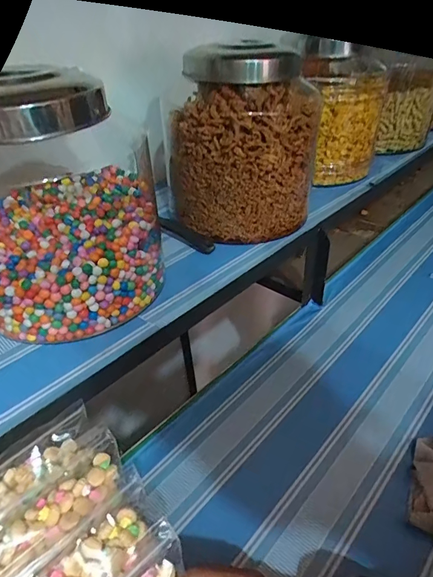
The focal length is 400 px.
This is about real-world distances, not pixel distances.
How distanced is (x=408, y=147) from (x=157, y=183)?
2.380 ft

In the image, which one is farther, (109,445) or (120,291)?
(120,291)

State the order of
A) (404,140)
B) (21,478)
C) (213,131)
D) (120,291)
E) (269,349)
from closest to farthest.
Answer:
(21,478), (120,291), (213,131), (269,349), (404,140)

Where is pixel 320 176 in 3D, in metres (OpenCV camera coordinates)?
(0.231, -0.248, 0.886)

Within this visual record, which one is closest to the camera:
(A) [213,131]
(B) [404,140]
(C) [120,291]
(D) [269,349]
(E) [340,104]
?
(C) [120,291]

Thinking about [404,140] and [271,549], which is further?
[404,140]

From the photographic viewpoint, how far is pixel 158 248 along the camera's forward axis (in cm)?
56.9

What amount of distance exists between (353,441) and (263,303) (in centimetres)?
92.2

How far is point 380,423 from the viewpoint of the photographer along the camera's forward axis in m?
0.553

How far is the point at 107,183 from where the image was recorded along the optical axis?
58.8 centimetres

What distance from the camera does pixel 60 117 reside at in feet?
1.428

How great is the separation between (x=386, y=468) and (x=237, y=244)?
393 millimetres

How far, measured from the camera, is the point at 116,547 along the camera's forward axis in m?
0.344

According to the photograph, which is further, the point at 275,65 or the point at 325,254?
the point at 325,254

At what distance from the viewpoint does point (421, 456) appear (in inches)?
19.25

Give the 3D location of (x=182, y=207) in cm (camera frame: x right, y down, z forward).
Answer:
(-5.7, -13.8, 68.3)

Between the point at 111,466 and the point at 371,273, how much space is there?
2.240 ft

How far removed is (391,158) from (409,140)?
7.2 cm

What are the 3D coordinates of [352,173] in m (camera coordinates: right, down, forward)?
(0.311, -0.262, 0.917)

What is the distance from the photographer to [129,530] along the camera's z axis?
13.93 inches

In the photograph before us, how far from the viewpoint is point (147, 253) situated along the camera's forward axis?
0.527m

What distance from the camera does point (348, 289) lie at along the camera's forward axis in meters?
0.848

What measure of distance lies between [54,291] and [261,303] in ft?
3.438
